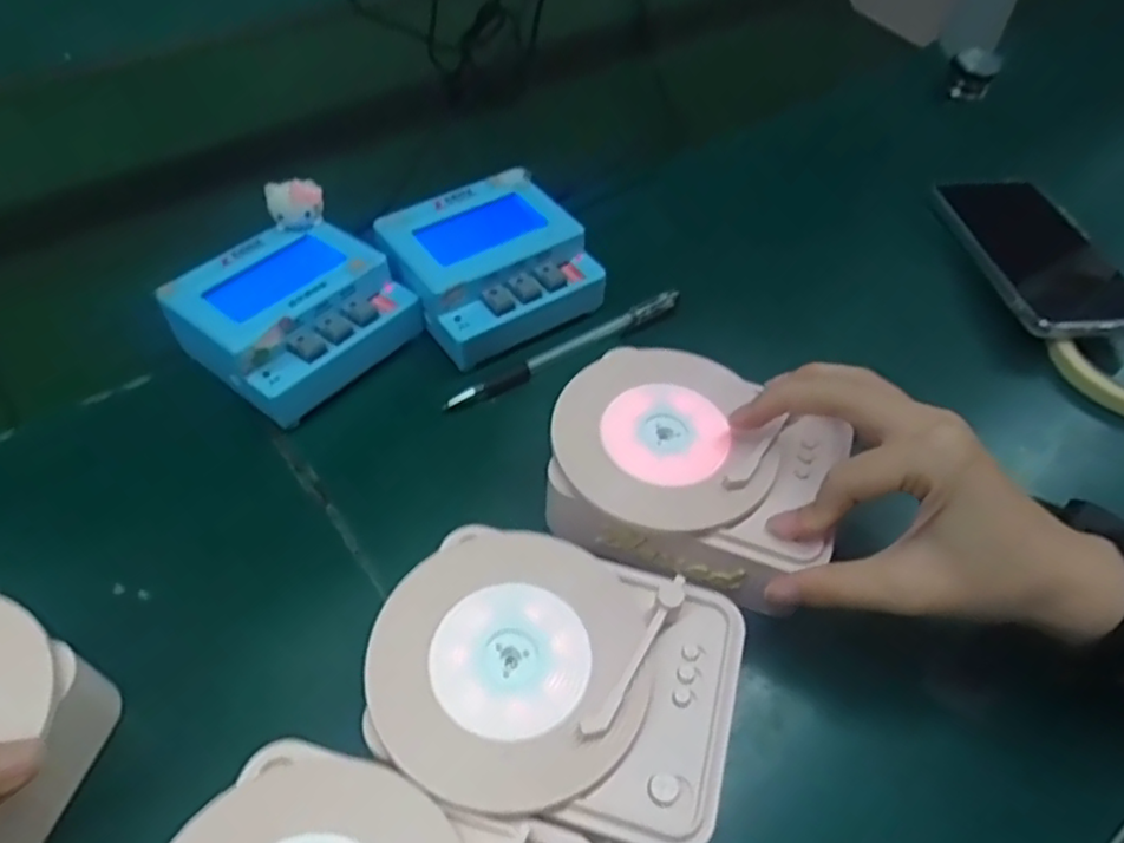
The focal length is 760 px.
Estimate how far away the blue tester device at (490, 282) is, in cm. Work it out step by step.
Edges: (422, 304), (584, 227)
True size across the line of sight ≈ 10.6 cm
Size in the image = sqrt((584 - 422)^2 + (304 - 227)^2) = 179 px
Depth = focal length * true size / size in the image = 760 * 10.6 / 179 = 45.0 cm
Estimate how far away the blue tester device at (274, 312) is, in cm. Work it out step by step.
Edges: (209, 370), (374, 248)
True size across the line of sight ≈ 11.4 cm
Size in the image = sqrt((374 - 209)^2 + (370 - 248)^2) = 205 px
Depth = focal length * true size / size in the image = 760 * 11.4 / 205 = 42.3 cm
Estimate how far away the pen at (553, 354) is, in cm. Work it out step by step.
Edges: (443, 411), (678, 296)
True size across the line of sight ≈ 15.1 cm
Size in the image = sqrt((678 - 443)^2 + (411 - 296)^2) = 262 px
Depth = focal length * true size / size in the image = 760 * 15.1 / 262 = 43.8 cm
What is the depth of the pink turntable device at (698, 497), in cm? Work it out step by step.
Edges: (550, 434), (832, 537)
True size across the line of sight ≈ 14.0 cm
Size in the image = sqrt((832 - 550)^2 + (537 - 434)^2) = 300 px
Depth = focal length * true size / size in the image = 760 * 14.0 / 300 = 35.5 cm
